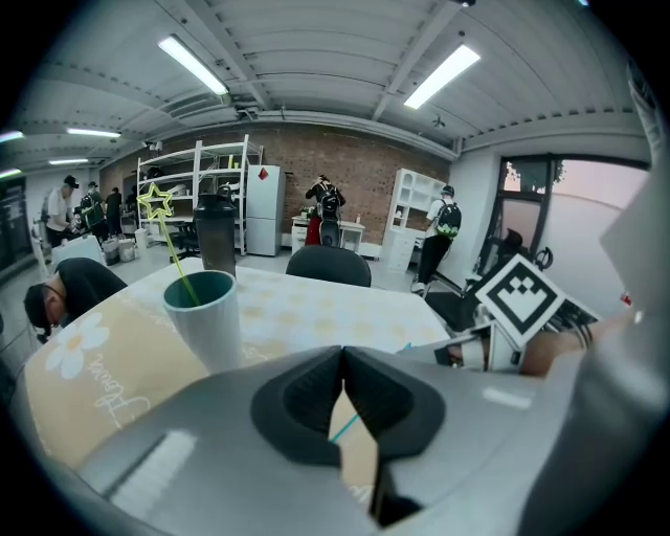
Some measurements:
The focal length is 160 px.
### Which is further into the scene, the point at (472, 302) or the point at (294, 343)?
the point at (472, 302)

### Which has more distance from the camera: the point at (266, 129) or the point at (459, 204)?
the point at (459, 204)

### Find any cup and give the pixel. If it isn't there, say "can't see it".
(210, 325)

